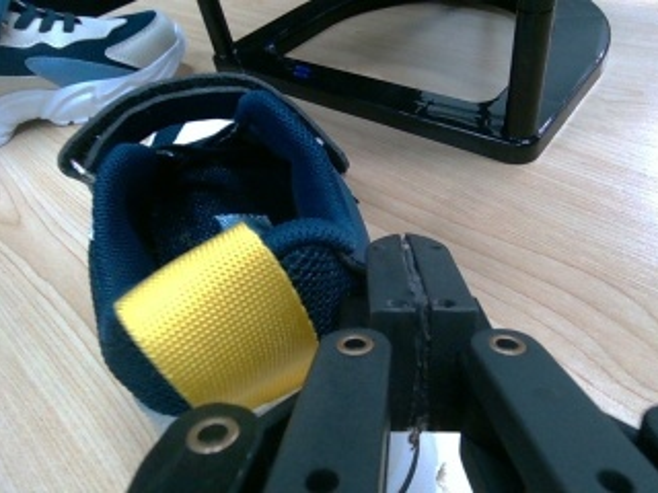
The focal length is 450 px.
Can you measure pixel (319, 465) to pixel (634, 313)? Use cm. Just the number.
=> 16.6
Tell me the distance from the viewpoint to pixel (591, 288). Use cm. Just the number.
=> 17.5
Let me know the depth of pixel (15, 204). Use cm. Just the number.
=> 29.5
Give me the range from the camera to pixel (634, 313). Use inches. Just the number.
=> 6.5
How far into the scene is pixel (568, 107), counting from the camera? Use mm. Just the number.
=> 244
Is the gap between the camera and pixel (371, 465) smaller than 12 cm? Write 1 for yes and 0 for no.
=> 1
